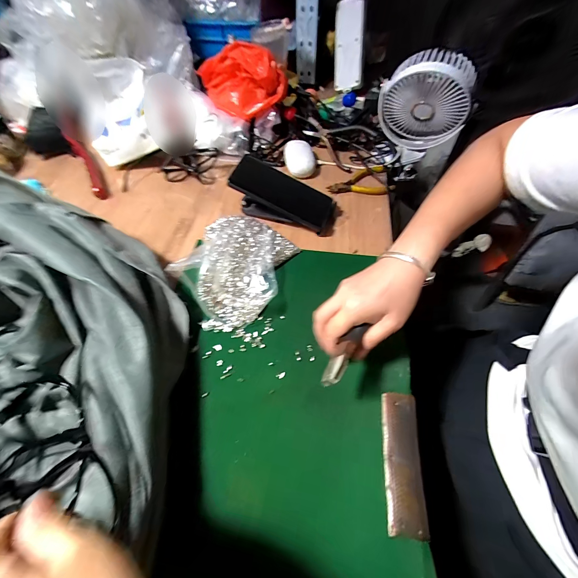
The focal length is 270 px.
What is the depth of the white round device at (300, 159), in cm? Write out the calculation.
Edges: (299, 139), (299, 179)
Physical span ~ 7.8 cm
Span in the image = 179 - 139 = 40 px
Depth = focal length * physical span / span in the image = 270 * 7.8 / 40 = 52.6 cm
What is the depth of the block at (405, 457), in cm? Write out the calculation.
Edges: (399, 393), (407, 538)
Physical span ~ 14.2 cm
Span in the image = sqrt((407 - 399)**2 + (538 - 393)**2) = 145 px
Depth = focal length * physical span / span in the image = 270 * 14.2 / 145 = 26.4 cm
